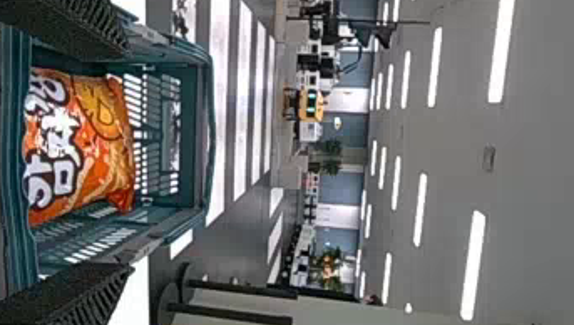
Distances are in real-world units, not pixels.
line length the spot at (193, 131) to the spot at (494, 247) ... 3.93 metres.
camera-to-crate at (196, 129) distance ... 0.44 metres.
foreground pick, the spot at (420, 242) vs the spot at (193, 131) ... The spot at (193, 131).
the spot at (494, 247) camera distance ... 3.64 metres.
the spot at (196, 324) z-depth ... 2.55 metres.
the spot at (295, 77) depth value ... 8.75 metres.
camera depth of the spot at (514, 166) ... 3.38 metres.
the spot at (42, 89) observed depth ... 0.30 metres.
